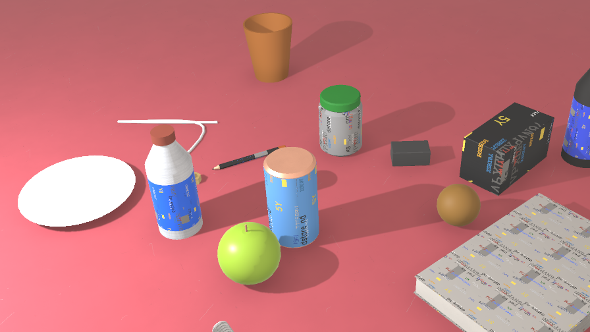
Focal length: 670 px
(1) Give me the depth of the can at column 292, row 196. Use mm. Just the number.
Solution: 822
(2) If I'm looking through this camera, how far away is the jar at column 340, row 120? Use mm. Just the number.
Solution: 995
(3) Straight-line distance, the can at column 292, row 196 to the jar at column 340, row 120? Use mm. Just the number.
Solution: 215
